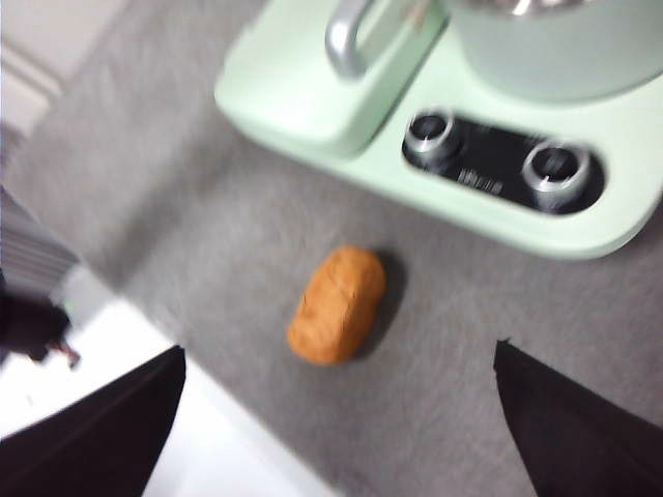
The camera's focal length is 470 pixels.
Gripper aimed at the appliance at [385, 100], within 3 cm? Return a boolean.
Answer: False
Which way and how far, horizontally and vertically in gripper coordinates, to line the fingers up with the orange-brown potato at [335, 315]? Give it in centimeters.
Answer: Left by 0.4 cm; down by 9.0 cm.
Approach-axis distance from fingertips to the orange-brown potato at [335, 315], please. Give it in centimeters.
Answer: Approx. 18.1 cm.
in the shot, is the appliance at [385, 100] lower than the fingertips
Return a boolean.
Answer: False.
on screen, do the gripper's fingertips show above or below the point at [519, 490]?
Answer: Above.
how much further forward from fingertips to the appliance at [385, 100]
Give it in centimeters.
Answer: About 25.7 cm.
